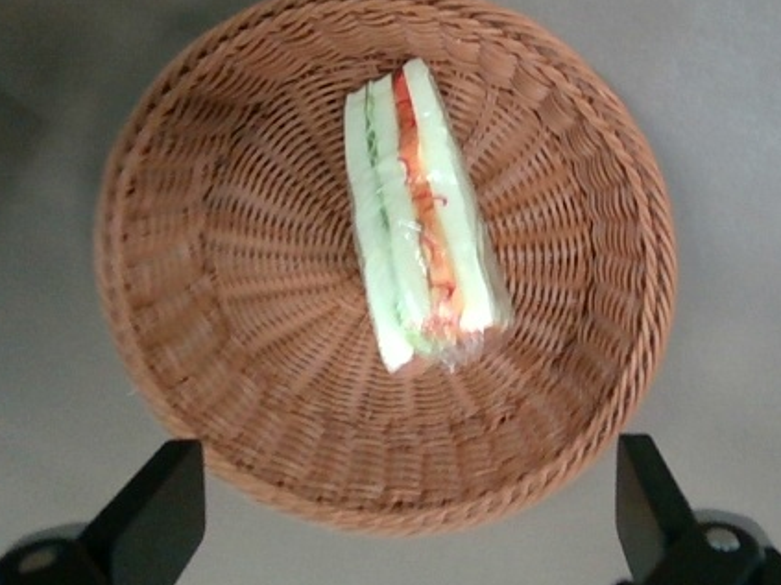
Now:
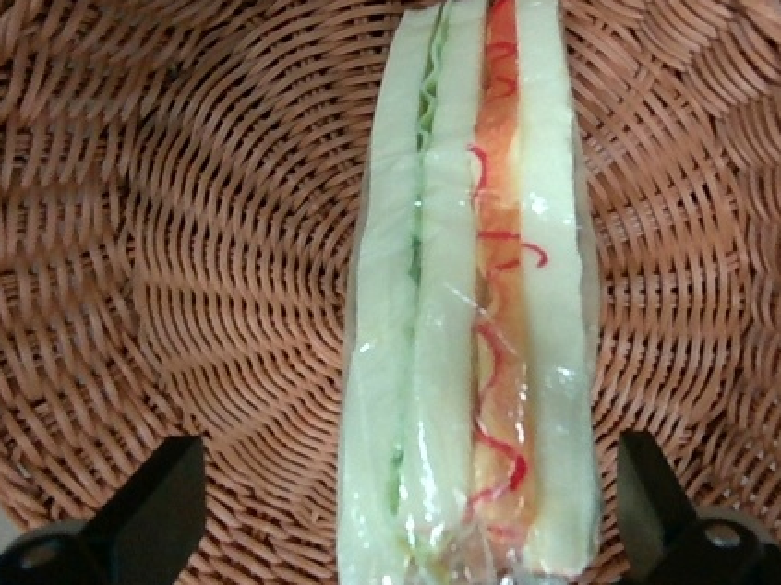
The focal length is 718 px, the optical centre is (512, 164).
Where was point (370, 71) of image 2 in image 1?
[335, 133]
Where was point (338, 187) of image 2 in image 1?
[333, 204]
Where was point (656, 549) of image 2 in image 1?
on the gripper
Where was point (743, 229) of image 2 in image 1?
[571, 169]
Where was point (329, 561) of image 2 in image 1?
[383, 439]
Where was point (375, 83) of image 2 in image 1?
[340, 139]
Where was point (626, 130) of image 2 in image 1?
[488, 129]
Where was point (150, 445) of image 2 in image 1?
[255, 395]
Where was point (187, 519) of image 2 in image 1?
on the gripper
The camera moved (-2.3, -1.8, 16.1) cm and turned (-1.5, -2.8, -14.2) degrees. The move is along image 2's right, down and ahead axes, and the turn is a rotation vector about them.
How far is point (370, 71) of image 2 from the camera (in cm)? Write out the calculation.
In image 1: (335, 133)
Lens distortion: small
With the camera's turn undone = (335, 133) rotated by (1.5, 2.8, 14.2) degrees = (386, 77)
Disparity in x = 386 - 370 = 16 px
Pixels from centre = 386 - 512 = -126 px
Depth = (focal length * move right - pixels from centre * move ahead) / disparity = (718 * (-2.3) - (-126) * 16.1) / 16 = (-1651.4 - (-2028.6)) / 16 = 377.2 / 16 = 23.6 cm
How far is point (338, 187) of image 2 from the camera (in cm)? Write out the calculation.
In image 1: (333, 204)
Lens distortion: small
With the camera's turn undone = (333, 204) rotated by (1.5, 2.8, 14.2) degrees = (368, 145)
Disparity in y = 145 - 187 = -42 px
Pixels from centre = 145 - 164 = -19 px
Depth = (focal length * move down - pixels from centre * move ahead) / disparity = (718 * (-1.8) - (-19) * 16.1) / (-42) = (-1292.4 - (-305.9)) / (-42) = -986.5 / (-42) = 23.5 cm
